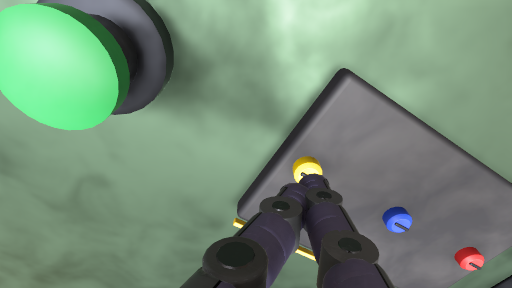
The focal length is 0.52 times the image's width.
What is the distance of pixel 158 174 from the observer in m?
0.223

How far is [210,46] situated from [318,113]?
0.270 ft

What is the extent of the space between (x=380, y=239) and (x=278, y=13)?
19.9 cm

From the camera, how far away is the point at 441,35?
0.569 feet

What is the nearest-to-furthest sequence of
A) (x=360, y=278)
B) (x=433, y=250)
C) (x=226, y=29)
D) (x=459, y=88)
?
(x=360, y=278), (x=226, y=29), (x=459, y=88), (x=433, y=250)

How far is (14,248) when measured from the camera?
0.263 m

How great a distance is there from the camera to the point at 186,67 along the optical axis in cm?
18.1

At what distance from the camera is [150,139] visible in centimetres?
20.7

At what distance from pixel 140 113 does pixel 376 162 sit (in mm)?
174

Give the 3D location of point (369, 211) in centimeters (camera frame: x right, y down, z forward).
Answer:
(9.1, 5.4, 21.9)

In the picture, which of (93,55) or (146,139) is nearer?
(93,55)

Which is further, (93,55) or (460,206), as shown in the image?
(460,206)

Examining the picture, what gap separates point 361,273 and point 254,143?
14.3 cm

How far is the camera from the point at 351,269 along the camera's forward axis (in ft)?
0.251

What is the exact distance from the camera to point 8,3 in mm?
162

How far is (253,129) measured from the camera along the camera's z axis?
0.669 feet

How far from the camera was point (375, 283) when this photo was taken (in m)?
0.072

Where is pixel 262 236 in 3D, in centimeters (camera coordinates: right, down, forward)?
(0.2, 3.0, 8.9)

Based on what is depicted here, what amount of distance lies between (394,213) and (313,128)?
0.099m

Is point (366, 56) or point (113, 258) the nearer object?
point (366, 56)

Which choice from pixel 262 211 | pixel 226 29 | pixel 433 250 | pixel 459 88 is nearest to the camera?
pixel 262 211

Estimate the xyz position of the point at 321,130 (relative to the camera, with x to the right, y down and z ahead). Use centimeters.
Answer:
(4.4, -0.9, 18.3)

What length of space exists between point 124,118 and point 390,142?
0.623 ft
